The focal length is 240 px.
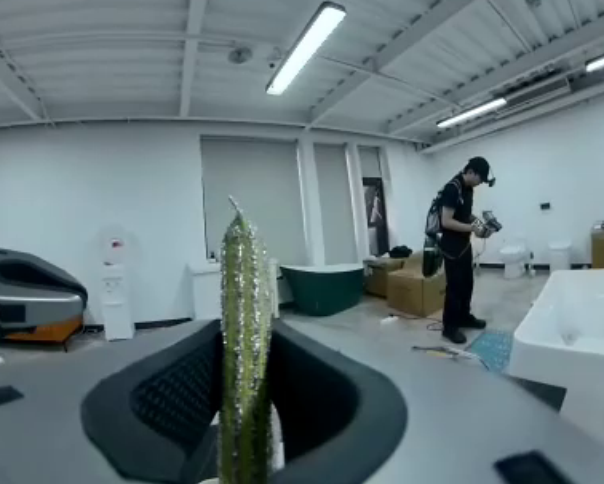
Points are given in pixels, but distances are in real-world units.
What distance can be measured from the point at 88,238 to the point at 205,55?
2517 millimetres

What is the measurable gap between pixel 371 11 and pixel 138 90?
8.440ft

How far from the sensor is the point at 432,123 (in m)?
3.976

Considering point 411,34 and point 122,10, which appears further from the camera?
point 411,34

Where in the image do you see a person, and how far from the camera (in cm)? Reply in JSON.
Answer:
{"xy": [462, 246], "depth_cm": 205.8}

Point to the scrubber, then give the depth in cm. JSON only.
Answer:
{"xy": [242, 388], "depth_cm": 8.1}

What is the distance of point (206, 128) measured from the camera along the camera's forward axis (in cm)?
288.0

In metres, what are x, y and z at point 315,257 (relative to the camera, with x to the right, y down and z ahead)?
(0.209, 0.245, 3.771)

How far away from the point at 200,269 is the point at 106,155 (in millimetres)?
1901

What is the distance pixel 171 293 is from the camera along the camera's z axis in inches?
108.41

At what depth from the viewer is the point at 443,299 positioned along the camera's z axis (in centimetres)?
293.0

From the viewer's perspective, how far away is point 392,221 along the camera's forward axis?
4.654 m

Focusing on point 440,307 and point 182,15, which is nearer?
point 182,15

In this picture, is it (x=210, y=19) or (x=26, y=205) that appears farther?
(x=26, y=205)

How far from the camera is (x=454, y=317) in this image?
2.232m

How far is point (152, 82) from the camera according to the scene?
6.354ft

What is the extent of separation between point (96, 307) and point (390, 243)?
192.44 inches

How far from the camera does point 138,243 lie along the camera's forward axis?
2524 millimetres

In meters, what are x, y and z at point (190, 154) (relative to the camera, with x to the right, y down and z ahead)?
(-1.438, -1.146, 2.797)
